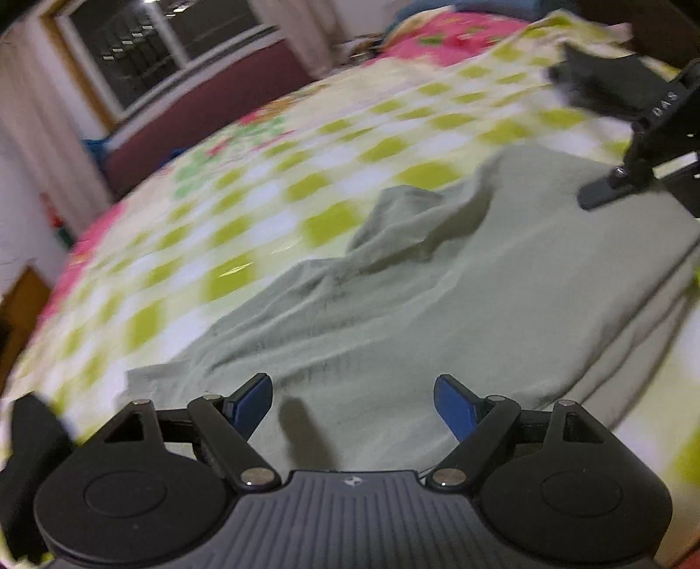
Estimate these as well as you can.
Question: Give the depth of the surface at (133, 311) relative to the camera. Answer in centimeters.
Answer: 34.4 cm

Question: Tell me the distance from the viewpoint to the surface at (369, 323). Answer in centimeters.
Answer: 18.8 cm

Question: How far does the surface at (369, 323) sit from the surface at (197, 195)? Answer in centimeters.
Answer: 56.1 cm

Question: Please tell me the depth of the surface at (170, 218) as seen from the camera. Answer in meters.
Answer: 0.563 m

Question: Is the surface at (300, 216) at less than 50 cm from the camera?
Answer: Yes

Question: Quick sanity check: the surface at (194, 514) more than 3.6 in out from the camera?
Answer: No

